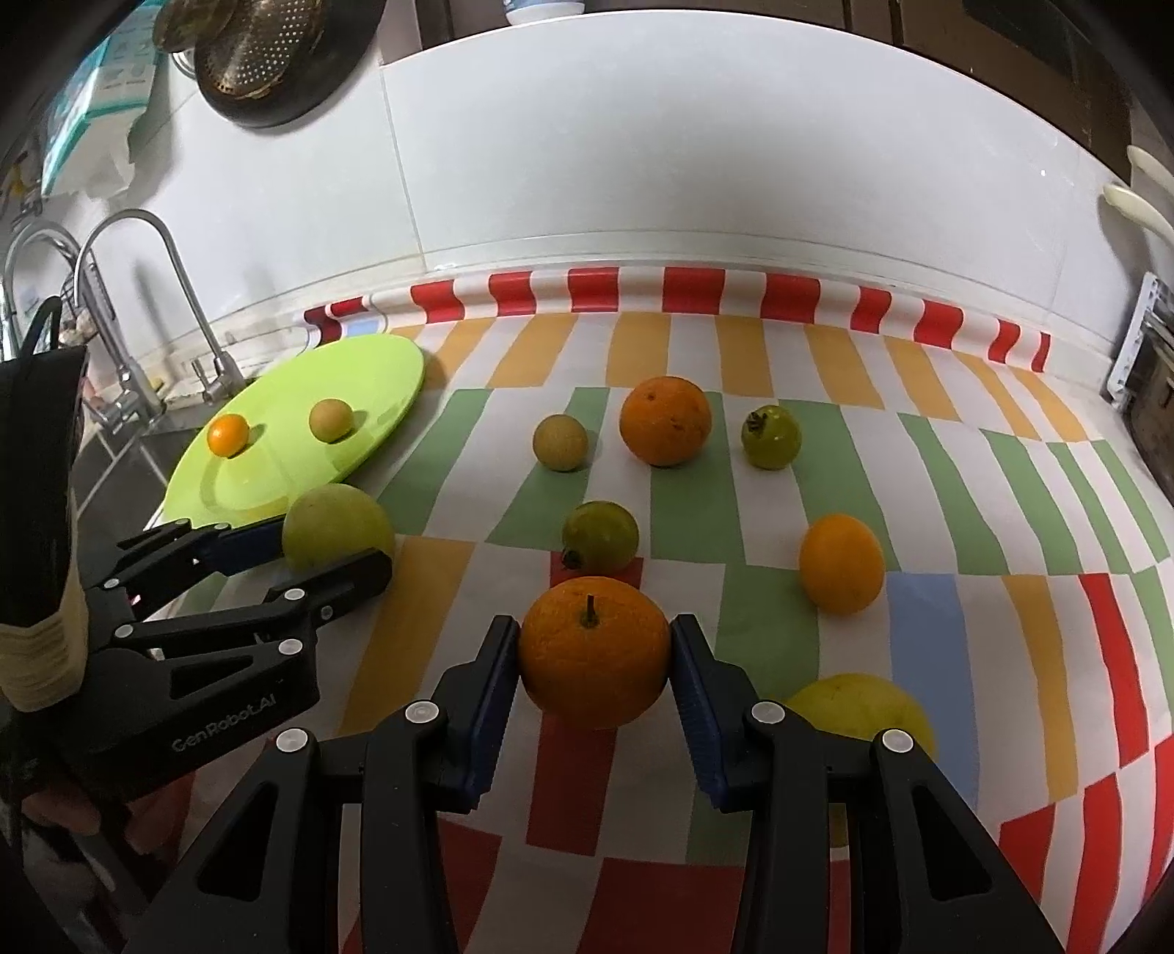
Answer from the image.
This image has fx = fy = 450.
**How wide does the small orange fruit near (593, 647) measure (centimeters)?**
Approximately 3.7 cm.

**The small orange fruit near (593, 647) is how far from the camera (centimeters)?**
10.1 cm, roughly.

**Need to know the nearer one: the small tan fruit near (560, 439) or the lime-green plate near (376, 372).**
It looks like the small tan fruit is nearer.

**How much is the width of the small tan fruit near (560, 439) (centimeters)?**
Looks like 2.6 cm.

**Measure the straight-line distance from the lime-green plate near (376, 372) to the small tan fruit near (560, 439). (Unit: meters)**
Straight line: 0.176 m.

